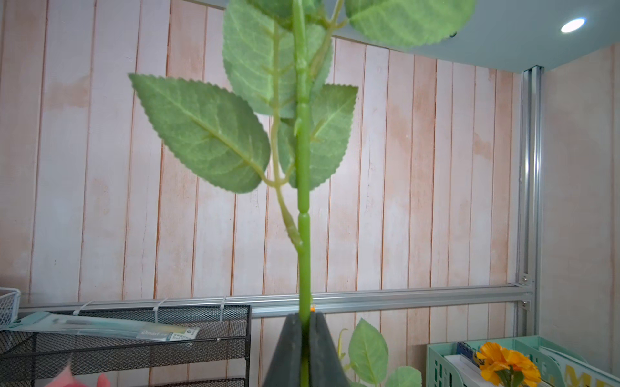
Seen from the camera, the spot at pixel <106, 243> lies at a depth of 39.3 centimetres.
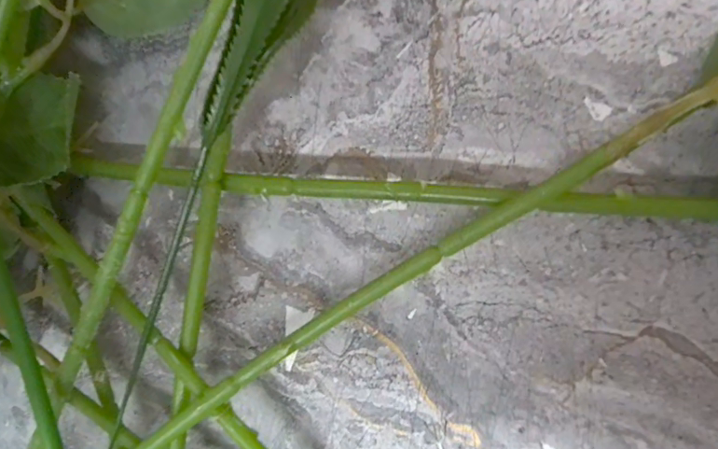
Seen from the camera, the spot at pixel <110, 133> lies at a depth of 23.1 centimetres.
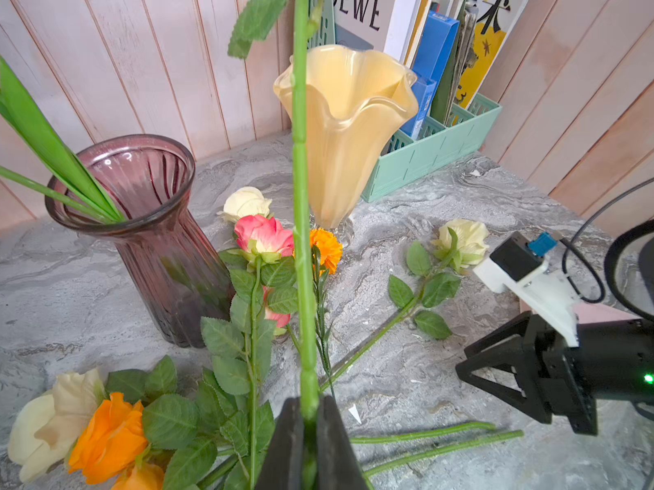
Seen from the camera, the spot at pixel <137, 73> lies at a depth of 41.5 centimetres.
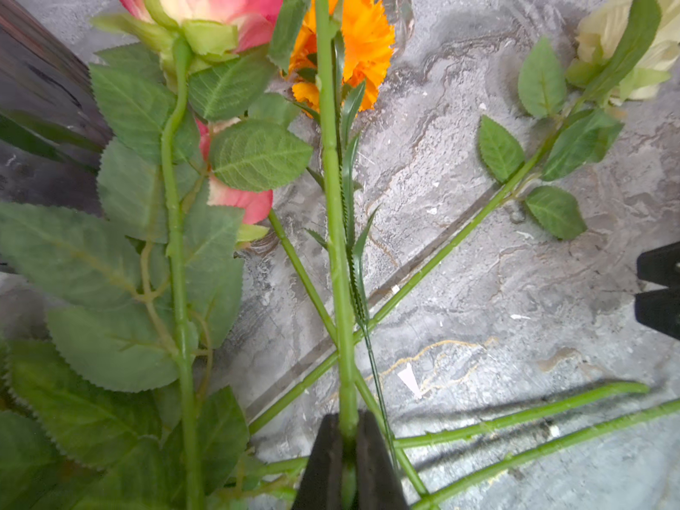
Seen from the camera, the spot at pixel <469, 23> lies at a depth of 23.6 centimetres.
